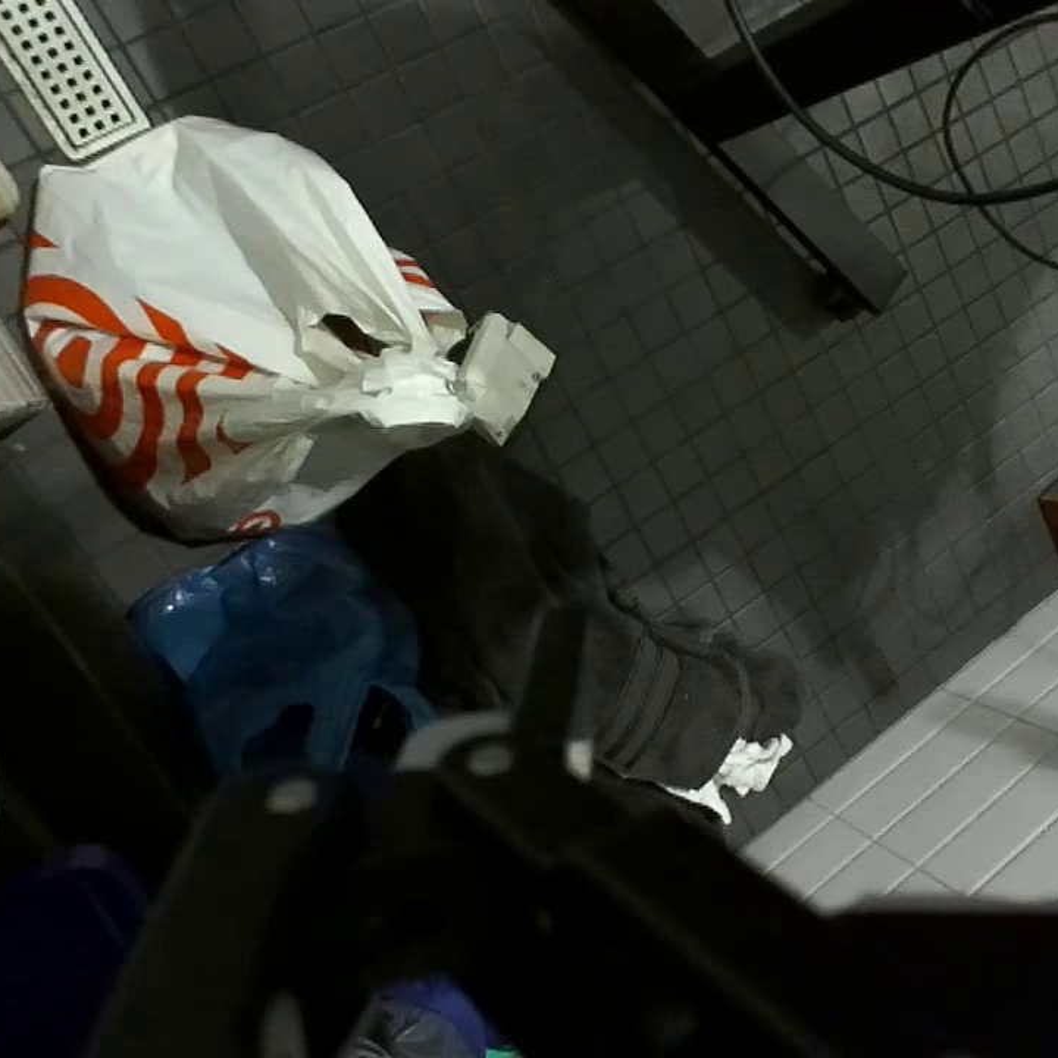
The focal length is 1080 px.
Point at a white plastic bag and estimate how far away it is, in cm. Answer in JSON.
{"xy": [240, 332], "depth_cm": 80.0}
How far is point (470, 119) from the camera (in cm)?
106.2
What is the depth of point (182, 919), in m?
0.09
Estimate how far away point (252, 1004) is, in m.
0.08
